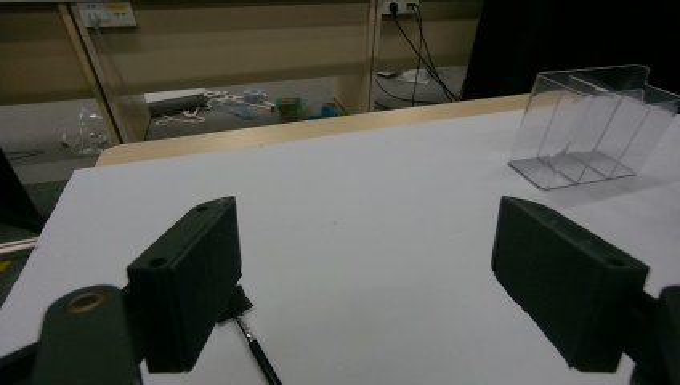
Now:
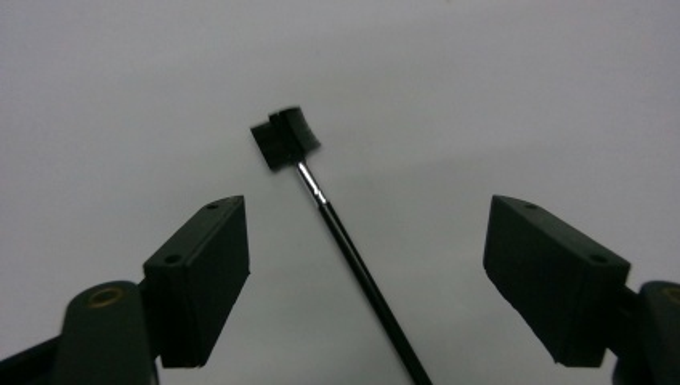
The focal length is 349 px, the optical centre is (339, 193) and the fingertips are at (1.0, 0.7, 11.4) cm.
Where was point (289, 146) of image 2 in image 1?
[231, 306]
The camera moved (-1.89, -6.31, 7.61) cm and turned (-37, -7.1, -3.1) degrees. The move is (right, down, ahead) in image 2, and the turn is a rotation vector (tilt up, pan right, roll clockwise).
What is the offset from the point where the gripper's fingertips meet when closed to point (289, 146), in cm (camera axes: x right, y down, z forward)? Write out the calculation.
Same point in image 1: (231, 306)
Lens distortion: small
Corrected for the turn = (231, 306) rotated by (37, 7.1, 3.1) degrees = (278, 67)
Shift in y = 67 - 146 = -79 px
Pixels from centre = 67 - 193 = -126 px
Depth = (focal length * move down - pixels from centre * move ahead) / shift = (349 * (-6.31) - (-126) * 7.61) / (-79) = (-2202.19 - (-958.86)) / (-79) = -1243.33 / (-79) = 15.7 cm
Right of the camera = (x - centre x) * depth / focal length = (289 - 339) * 15.7 / 349 = -2.2 cm
Down from the camera = (y - centre y) * depth / focal length = (146 - 193) * 15.7 / 349 = -2.1 cm
Offset = (right, down, depth) - fingertips = (-2.2, -2.1, 15.7) - (1.0, 0.7, 11.4) = (-3.2, -2.8, 4.3) cm
Is that point where the fingertips would close? no
